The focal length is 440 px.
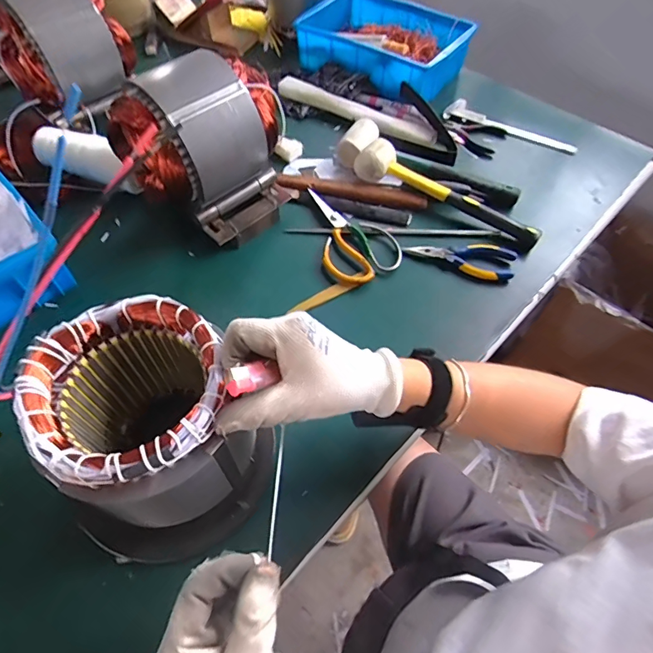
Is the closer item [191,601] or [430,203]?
[191,601]

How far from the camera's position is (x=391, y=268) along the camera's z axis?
595 millimetres

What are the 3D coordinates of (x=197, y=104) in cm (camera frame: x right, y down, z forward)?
(-14.2, -24.5, 48.5)

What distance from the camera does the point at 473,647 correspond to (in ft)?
0.956

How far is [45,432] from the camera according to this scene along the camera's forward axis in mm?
290

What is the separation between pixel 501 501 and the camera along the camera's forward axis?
3.967 feet

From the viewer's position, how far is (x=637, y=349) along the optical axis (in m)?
0.962

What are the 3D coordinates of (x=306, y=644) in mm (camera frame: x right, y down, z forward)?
(-44, 712, 980)

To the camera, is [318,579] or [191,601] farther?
[318,579]

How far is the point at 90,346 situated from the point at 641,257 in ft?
4.461

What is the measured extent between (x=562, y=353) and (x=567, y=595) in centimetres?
90.2

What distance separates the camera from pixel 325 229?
62.9cm

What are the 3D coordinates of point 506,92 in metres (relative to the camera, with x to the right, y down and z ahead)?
(0.364, -0.474, 0.885)

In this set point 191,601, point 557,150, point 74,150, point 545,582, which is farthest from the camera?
point 557,150

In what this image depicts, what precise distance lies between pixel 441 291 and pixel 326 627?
86.2 cm

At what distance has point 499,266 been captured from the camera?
1.987ft

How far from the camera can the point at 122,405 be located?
41.4 centimetres

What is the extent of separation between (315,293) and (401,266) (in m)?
0.128

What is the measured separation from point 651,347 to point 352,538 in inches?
32.21

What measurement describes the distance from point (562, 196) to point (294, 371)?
62.0 cm

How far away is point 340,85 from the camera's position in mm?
800

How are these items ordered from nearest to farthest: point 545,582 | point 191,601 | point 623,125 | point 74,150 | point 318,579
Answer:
1. point 191,601
2. point 545,582
3. point 74,150
4. point 318,579
5. point 623,125

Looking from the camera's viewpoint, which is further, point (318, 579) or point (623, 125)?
point (623, 125)
